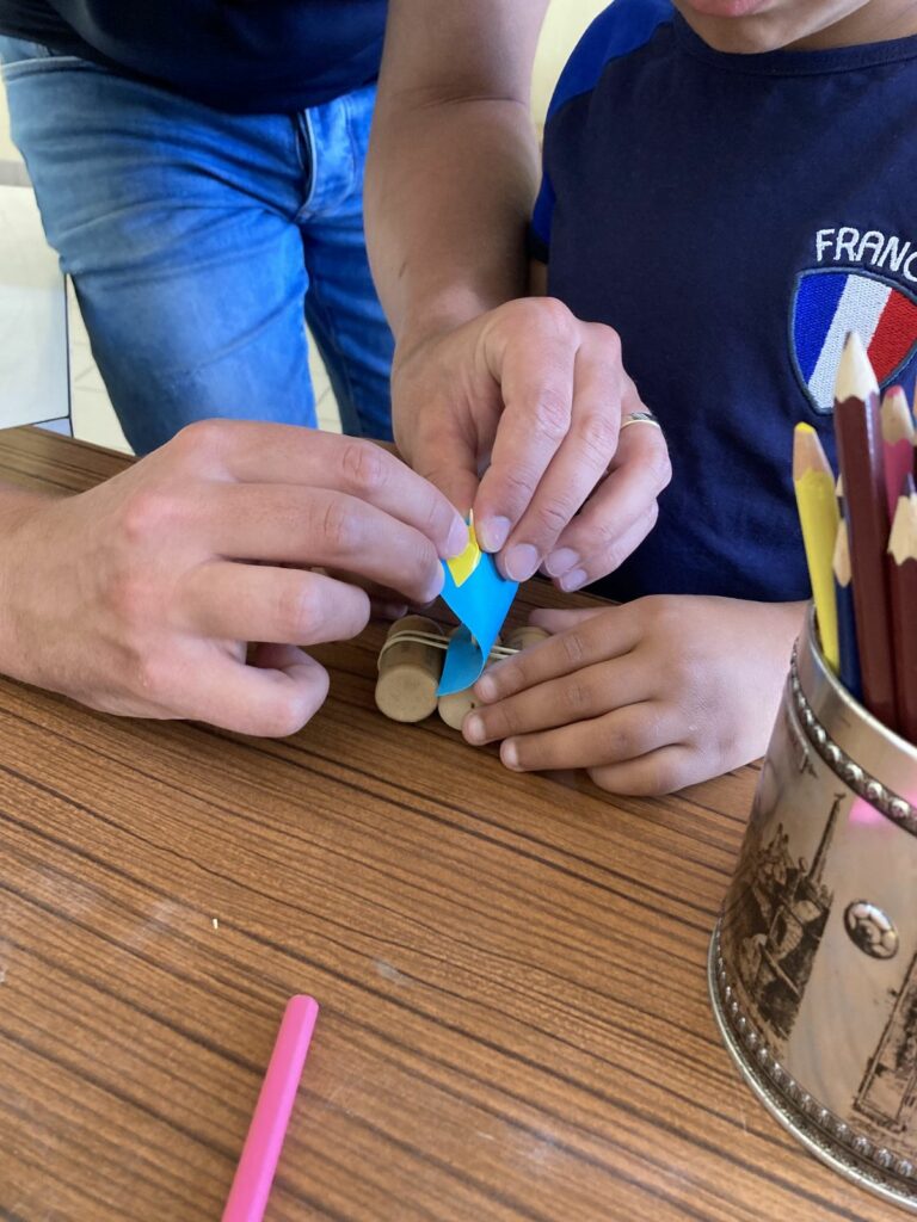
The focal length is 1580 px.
**How much distance separates the camera from the yellow colored pencil @ x=817, y=531?**
410 millimeters

**What's the camera's distance to the blue paper strip?**
563 millimeters

**Depth reading at the colored pencil @ x=867, y=522?**
392 millimeters

**Can you tell me whether point x=891, y=1020 or point x=103, y=615 is closer to the camera?**
point x=891, y=1020

**How far away from the viewer does point x=635, y=1032 sit?**
468 millimeters

**Depth reading at point x=88, y=837?**
512 millimeters

